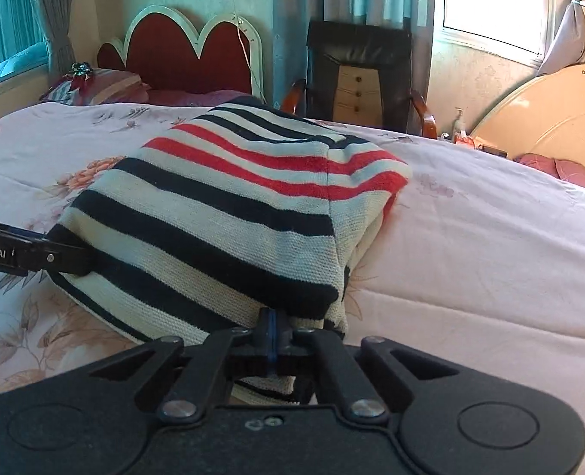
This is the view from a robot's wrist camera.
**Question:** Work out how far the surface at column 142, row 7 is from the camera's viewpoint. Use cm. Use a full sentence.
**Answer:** The estimated depth of the surface at column 142, row 7 from the camera is 152.6 cm.

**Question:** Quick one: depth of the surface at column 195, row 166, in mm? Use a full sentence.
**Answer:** The camera is separated from the surface at column 195, row 166 by 226 mm.

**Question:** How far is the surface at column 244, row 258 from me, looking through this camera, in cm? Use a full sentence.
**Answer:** The surface at column 244, row 258 is at a depth of 17.0 cm.

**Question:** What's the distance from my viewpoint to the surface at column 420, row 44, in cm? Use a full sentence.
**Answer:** The surface at column 420, row 44 is at a depth of 109.9 cm.

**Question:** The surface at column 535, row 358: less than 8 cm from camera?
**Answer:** No.

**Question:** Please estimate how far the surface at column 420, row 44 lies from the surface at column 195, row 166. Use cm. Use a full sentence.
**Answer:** Measured point to point, the surface at column 420, row 44 and the surface at column 195, row 166 are 131.6 cm apart.

